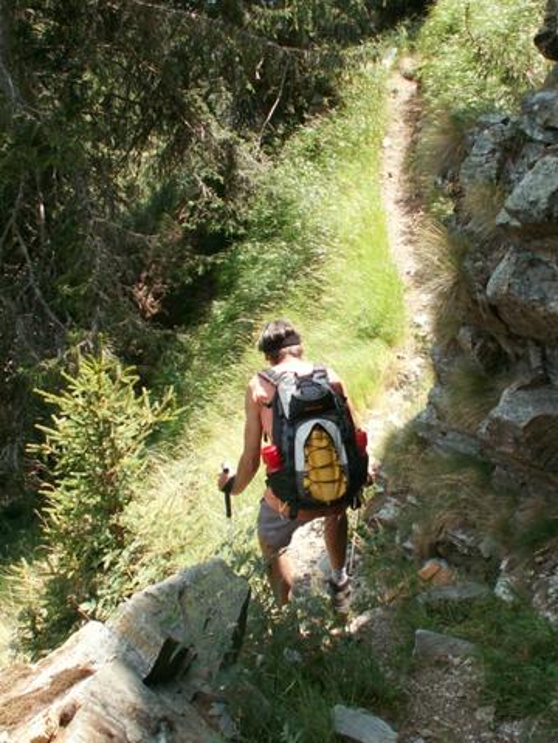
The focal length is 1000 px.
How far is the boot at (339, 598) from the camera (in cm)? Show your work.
Endpoints: (339, 579), (340, 614)
Actual size ≈ 18.1 cm
Size in the image = √((340 - 339)² + (614 - 579)²) = 35 px
Depth = focal length · actual size / size in the image = 1000 · 18.1 / 35 = 517.1 cm
